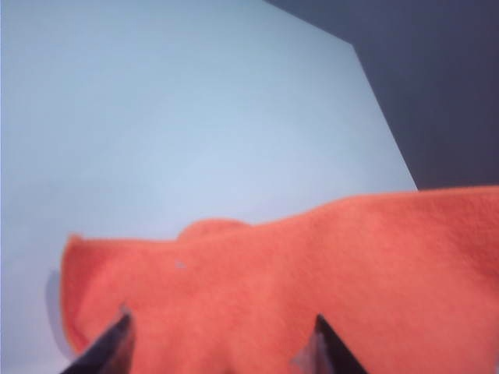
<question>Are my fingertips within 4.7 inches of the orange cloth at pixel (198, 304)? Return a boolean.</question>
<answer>true</answer>
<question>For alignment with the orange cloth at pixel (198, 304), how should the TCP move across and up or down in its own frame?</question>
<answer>left: 0.8 inches and down: 2.1 inches</answer>
